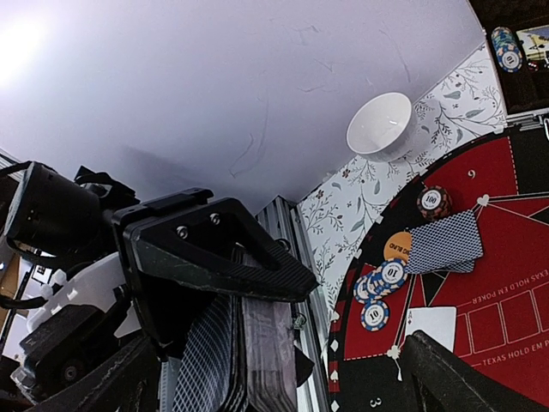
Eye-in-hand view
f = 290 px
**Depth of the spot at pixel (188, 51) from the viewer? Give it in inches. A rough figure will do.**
16in

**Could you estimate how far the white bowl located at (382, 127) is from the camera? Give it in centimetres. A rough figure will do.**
44cm

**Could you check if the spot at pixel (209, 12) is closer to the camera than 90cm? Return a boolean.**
true

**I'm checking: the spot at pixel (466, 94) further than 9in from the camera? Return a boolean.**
true

